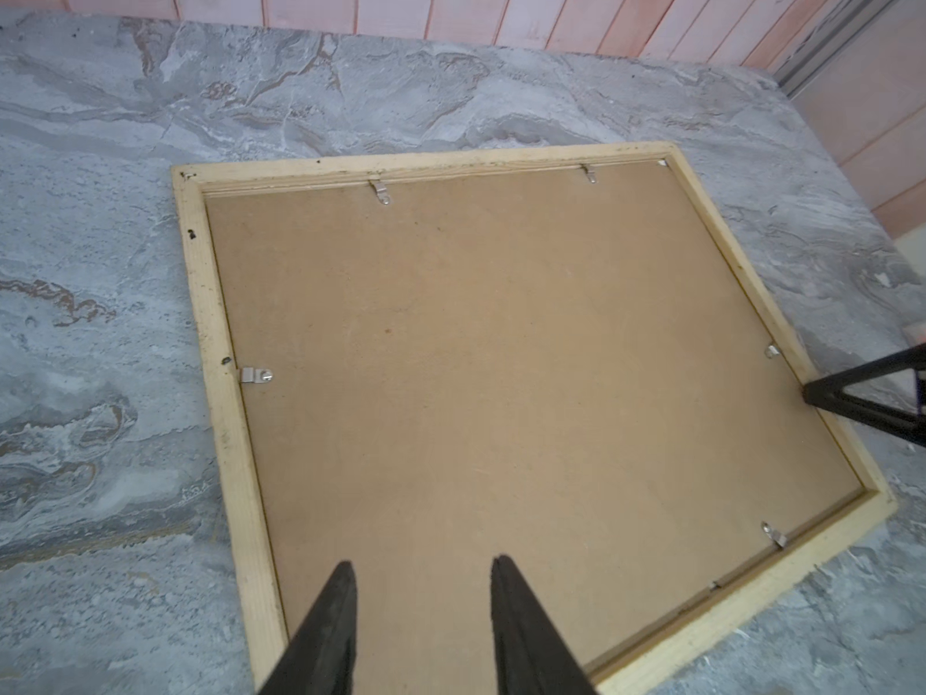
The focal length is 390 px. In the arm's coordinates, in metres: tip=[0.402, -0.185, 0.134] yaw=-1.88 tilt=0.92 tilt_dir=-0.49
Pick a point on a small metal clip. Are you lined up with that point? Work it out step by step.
Small metal clip: at (251, 375)
Spot straight below the gripper: (366, 568)
Error right in the image ≈ -0.068 m
Error up in the image ≈ 0.091 m
Image right, in the arm's axes = (cos(yaw), sin(yaw)) = (cos(-1.88), sin(-1.88)) = (-0.304, -0.953)
Image up, in the arm's axes = (-sin(yaw), cos(yaw)) = (0.953, -0.304)
Move = error right × image right + error up × image up = -0.068 × (-0.304, -0.953) + 0.091 × (0.953, -0.304) = (0.107, 0.037) m
New position = tip + move = (0.402, -0.185) + (0.107, 0.037) = (0.509, -0.148) m
Length of the move = √(0.107² + 0.037²) = 0.113 m
Lined up (within 0.02 m)? 0.113 ≥ 0.02, so no
